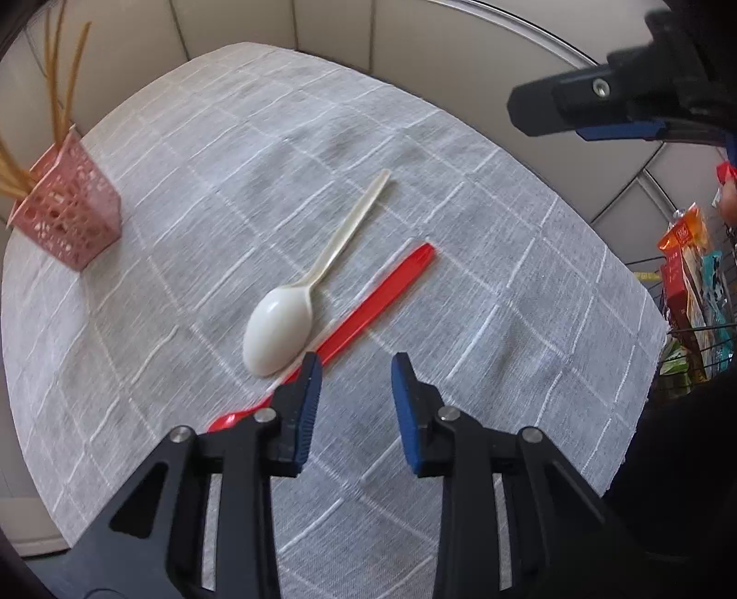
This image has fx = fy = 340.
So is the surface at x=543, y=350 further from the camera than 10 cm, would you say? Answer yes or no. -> yes
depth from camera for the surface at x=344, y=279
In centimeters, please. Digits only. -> 16.6
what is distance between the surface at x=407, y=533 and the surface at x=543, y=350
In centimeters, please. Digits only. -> 13.8
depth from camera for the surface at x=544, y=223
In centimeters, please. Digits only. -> 18.8
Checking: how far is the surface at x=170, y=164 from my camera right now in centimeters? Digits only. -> 21.0
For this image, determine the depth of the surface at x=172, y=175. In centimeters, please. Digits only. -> 20.4
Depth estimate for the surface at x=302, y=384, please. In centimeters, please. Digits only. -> 8.6
